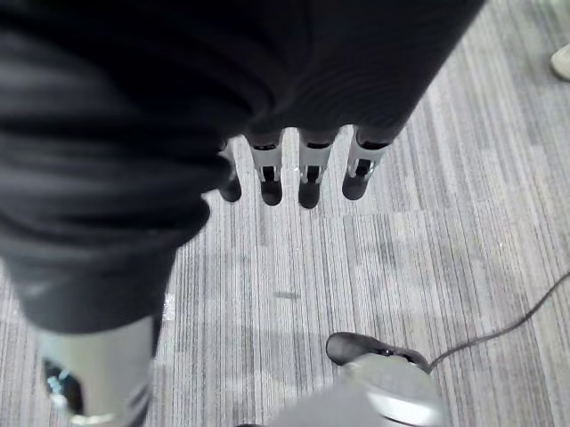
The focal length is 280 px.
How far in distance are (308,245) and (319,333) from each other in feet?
0.62

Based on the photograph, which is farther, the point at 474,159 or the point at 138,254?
the point at 474,159

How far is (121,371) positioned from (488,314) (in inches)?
27.02

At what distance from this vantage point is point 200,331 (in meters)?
0.62

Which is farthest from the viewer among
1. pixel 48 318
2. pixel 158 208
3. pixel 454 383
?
pixel 454 383

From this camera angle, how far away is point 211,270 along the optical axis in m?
0.65

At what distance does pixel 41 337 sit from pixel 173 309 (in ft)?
1.91

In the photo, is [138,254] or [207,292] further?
[207,292]

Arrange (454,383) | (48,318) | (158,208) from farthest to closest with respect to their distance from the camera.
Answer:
(454,383) > (48,318) > (158,208)

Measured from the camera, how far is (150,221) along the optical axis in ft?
0.22

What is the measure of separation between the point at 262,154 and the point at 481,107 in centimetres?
75.1

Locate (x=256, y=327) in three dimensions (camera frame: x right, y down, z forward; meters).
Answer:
(-0.032, 0.216, 0.605)

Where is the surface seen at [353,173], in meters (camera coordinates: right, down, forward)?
(0.051, -0.034, 0.176)

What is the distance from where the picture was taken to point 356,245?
0.62 m

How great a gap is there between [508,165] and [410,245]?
0.29 m

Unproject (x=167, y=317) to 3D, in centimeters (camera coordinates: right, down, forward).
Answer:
(-23.2, 20.1, 63.2)

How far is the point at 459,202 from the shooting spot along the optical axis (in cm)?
62.1

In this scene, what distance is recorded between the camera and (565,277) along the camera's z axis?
0.56 metres

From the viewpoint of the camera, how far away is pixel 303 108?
8.8 cm

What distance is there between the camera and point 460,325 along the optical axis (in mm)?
567

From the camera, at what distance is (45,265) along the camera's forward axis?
0.08 m

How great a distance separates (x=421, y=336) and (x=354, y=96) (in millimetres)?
616

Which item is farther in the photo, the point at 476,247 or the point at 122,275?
the point at 476,247
